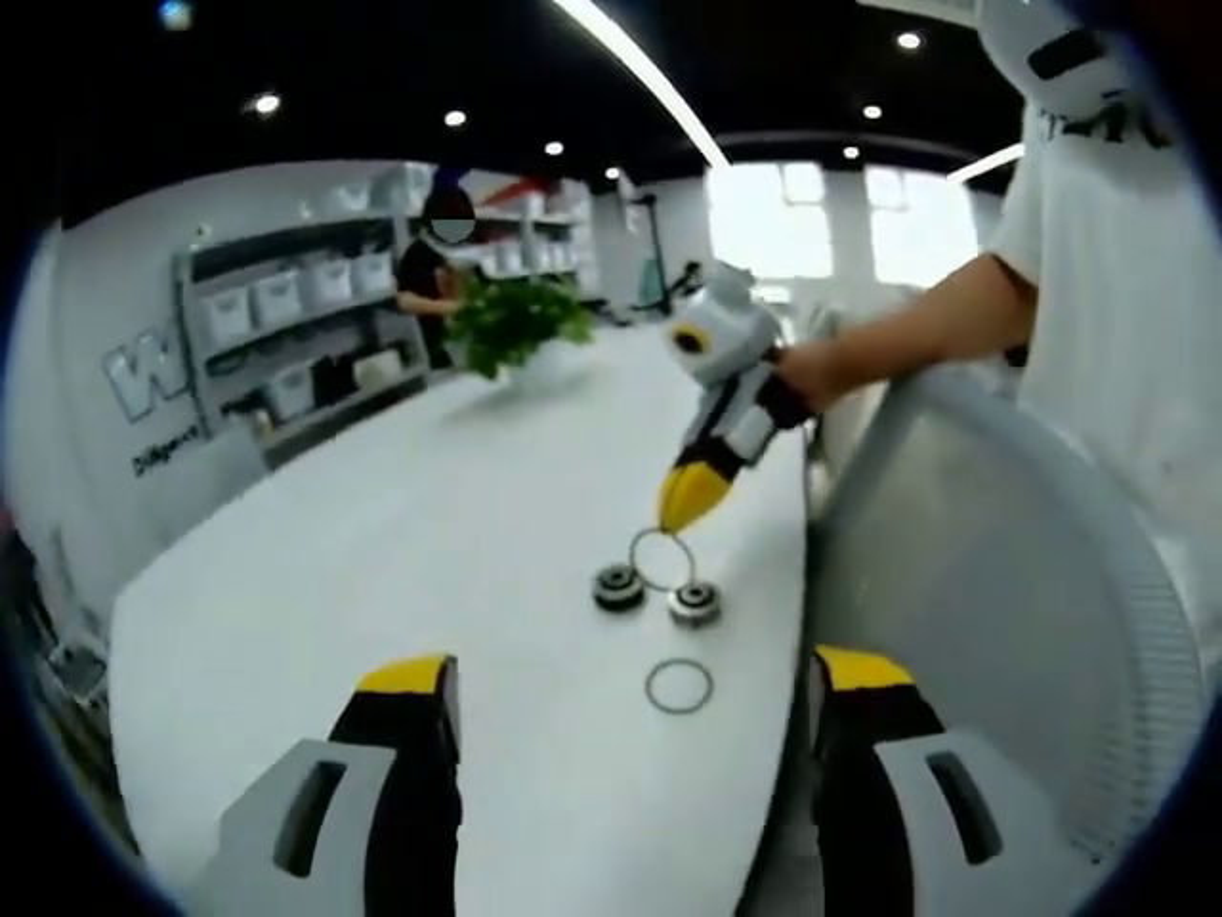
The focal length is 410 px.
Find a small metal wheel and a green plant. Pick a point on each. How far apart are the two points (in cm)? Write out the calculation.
Small metal wheel: pixel (617, 583), depth ~ 31.6 cm
Green plant: pixel (506, 319), depth ~ 81.3 cm
Gap across the image ~ 48.3 cm
Depth gap = 81.3 - 31.6 = 49.7 cm
Straight-line distance = sqrt(gap across the image**2 + depth gap**2) = sqrt(48.3**2 + 49.7**2) = 69.3 cm
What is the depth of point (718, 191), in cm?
421.4
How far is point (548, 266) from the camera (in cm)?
359.3
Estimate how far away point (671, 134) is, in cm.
356.4
